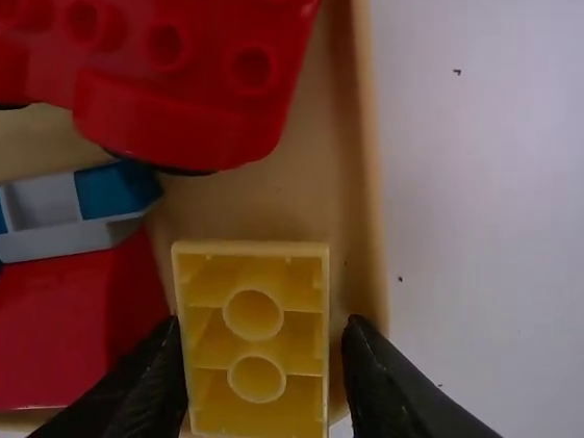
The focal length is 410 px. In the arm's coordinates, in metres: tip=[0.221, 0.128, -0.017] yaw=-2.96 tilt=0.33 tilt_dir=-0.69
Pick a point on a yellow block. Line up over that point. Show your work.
Yellow block: at (305, 329)
Spot straight below the gripper: (261, 339)
Offset right in the picture ≈ 0.010 m
Offset up in the picture ≈ 0.006 m
Picture right, in the arm's axes = (cos(yaw), sin(yaw)) = (cos(-2.96), sin(-2.96)) = (-0.984, -0.181)
Picture up, in the arm's axes = (-sin(yaw), cos(yaw)) = (0.181, -0.984)
Move = offset right · picture right + offset up · picture up = 0.010 · (-0.984, -0.181) + 0.006 · (0.181, -0.984) = (-0.009, -0.008) m
New position = tip + move = (0.221, 0.128) + (-0.009, -0.008) = (0.212, 0.120) m
Length of the move = √((-0.009)² + (-0.008)²) = 0.012 m
Lined up to begin with (within 0.02 m)? 0.012 < 0.02, so yes
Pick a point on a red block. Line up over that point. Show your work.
Red block: at (48, 325)
Spot straight below the gripper: (261, 339)
Offset right in the picture ≈ -0.045 m
Offset up in the picture ≈ 0.006 m
Picture right, in the arm's axes = (cos(yaw), sin(yaw)) = (cos(-2.96), sin(-2.96)) = (-0.984, -0.181)
Picture up, in the arm's axes = (-sin(yaw), cos(yaw)) = (0.181, -0.984)
Move = offset right · picture right + offset up · picture up = -0.045 · (-0.984, -0.181) + 0.006 · (0.181, -0.984) = (0.045, 0.002) m
New position = tip + move = (0.221, 0.128) + (0.045, 0.002) = (0.266, 0.130) m
Length of the move = √(0.045² + 0.002²) = 0.045 m
Lined up to begin with (within 0.02 m)? 0.045 ≥ 0.02, so no
